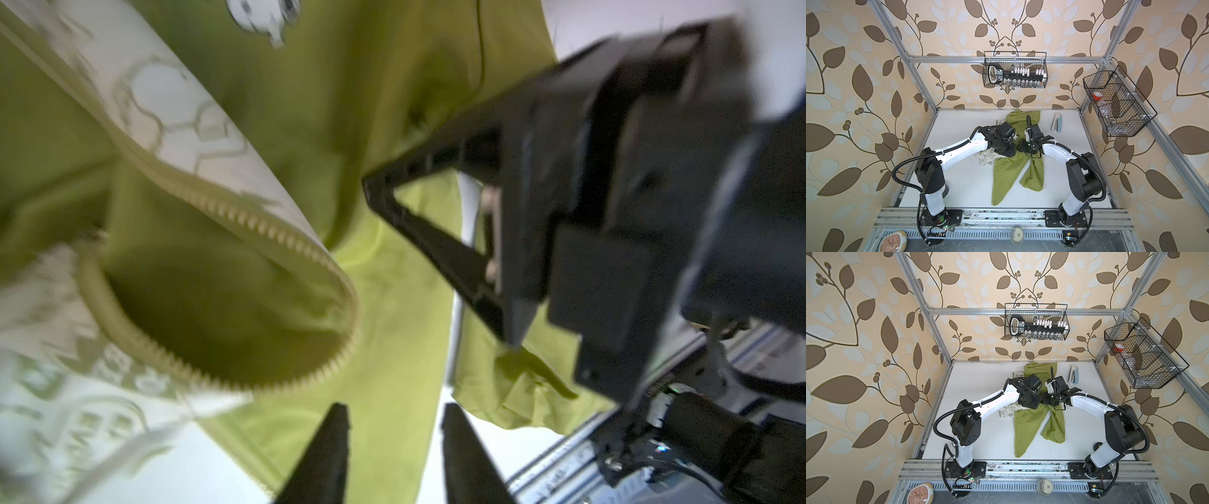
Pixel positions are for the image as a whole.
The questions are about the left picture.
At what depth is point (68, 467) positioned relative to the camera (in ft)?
0.407

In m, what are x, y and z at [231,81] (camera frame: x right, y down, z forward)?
(-0.089, -0.082, 0.150)

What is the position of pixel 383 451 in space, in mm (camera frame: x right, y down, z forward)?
(-16, 145, 225)

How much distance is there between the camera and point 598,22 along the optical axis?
9.72 inches

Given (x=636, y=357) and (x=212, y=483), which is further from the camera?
(x=212, y=483)

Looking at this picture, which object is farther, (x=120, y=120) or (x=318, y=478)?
(x=120, y=120)

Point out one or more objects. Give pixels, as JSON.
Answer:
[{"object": "zipper teeth", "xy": [269, 229]}]

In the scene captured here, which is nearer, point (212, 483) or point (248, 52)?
point (248, 52)

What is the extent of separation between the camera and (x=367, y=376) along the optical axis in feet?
0.689

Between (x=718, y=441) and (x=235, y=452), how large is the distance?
0.430m

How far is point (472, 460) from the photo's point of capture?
0.067 m

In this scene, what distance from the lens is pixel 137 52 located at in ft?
0.369

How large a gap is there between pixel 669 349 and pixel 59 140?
0.528 metres

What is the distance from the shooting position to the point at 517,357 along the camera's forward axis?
234 millimetres

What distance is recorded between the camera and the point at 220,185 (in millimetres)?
99

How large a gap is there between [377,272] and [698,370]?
1.334 feet

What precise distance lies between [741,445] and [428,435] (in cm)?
29.7

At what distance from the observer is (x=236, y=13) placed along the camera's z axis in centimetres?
14.4
